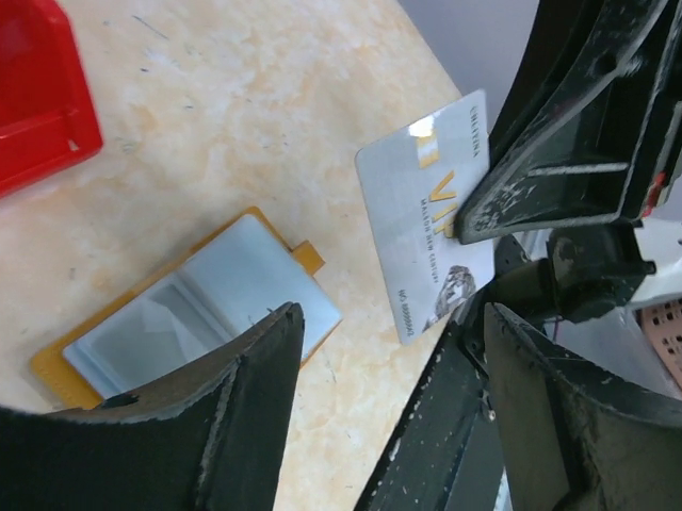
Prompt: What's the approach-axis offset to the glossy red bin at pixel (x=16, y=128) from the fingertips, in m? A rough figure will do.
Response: Approximately 0.09 m

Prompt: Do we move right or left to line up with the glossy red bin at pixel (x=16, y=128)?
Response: Left

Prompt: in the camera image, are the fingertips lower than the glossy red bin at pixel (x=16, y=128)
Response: Yes

